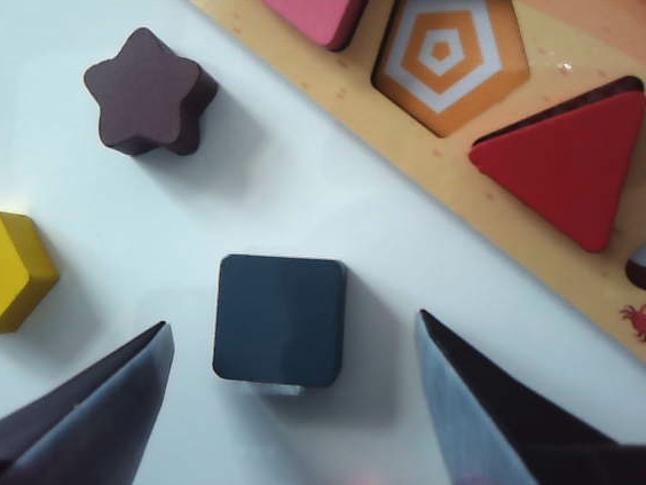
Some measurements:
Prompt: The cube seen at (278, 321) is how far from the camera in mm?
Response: 132 mm

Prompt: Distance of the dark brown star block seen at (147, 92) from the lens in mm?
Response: 140 mm

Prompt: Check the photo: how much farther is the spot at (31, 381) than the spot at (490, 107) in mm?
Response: 34 mm

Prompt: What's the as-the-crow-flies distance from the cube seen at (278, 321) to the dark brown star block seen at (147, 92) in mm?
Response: 71 mm

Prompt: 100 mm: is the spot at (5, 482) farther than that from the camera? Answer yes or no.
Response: no

